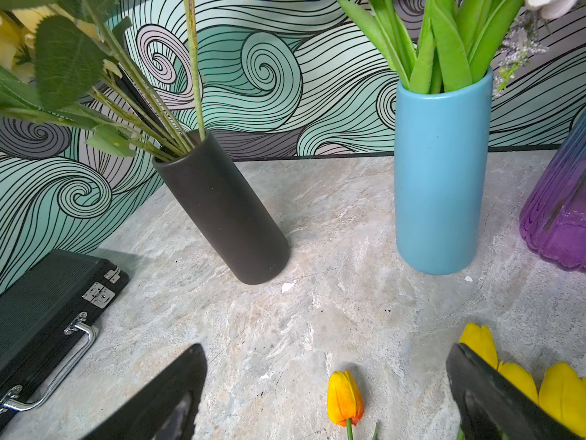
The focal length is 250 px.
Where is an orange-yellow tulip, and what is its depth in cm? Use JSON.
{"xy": [343, 398], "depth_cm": 23.8}
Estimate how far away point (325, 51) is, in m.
0.480
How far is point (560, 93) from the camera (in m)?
0.394
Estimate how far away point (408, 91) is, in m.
0.204
